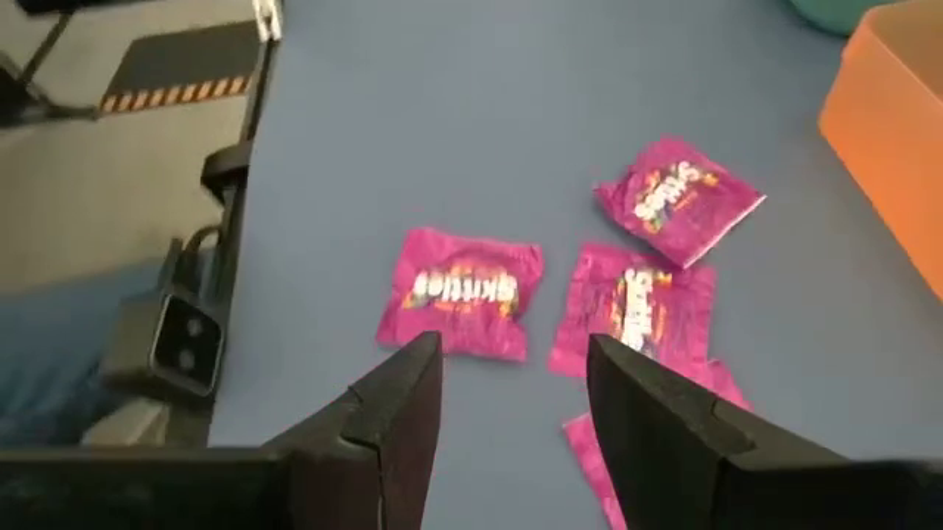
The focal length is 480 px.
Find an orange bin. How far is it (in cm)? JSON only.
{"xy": [881, 112], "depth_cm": 25.0}
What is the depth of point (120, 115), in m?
1.697
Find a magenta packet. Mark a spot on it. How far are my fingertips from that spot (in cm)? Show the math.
Where the fingertips would meet: at (521, 348), depth ≈ 10.9 cm
Magenta packet: at (466, 278), depth ≈ 26.4 cm
Forward = object depth - fingertip depth = 26.4 - 10.9 = 15.5 cm
Right of the fingertips ≈ -1.5 cm
Down from the fingertips ≈ -1.2 cm
Straight-line distance = √(forward² + right² + down²) = √(15.5² + (-1.5)² + (-1.2)²) = 15.6 cm
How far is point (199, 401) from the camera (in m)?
0.239
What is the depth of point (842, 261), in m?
0.255
